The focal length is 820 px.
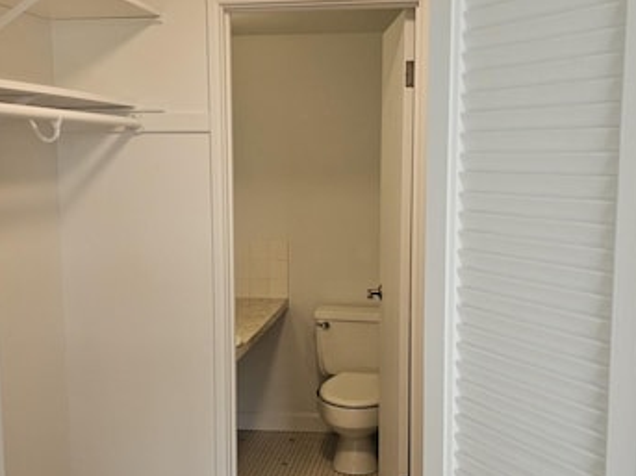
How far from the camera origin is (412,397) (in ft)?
9.94

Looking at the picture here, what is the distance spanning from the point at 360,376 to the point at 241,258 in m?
0.98

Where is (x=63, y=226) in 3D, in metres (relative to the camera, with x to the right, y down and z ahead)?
(-0.95, -0.04, 3.05)

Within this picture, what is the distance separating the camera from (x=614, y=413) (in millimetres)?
1031

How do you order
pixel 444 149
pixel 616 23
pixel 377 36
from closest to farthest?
1. pixel 616 23
2. pixel 444 149
3. pixel 377 36

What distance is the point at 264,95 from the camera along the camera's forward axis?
4563 mm

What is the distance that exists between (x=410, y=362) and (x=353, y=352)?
1362 millimetres

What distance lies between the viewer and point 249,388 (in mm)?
4764

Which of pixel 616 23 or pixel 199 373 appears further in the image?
pixel 199 373

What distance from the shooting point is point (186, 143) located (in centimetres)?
297

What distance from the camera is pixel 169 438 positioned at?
121 inches

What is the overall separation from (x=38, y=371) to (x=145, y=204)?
71 cm

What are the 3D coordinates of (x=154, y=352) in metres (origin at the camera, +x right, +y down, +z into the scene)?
(-0.61, 0.43, 3.06)

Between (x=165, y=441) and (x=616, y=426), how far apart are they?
7.62ft

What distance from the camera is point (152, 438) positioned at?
10.1 feet

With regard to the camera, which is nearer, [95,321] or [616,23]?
[616,23]

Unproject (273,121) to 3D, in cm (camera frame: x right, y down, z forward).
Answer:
(-25, -64, 457)

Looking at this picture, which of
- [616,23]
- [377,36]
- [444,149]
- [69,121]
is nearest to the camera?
[616,23]

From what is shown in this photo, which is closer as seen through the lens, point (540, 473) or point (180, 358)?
point (540, 473)

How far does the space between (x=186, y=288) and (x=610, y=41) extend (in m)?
2.20

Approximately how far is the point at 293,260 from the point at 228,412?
65.7 inches

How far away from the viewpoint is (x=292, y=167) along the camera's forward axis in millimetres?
4579

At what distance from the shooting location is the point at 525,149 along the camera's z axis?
1.17 m
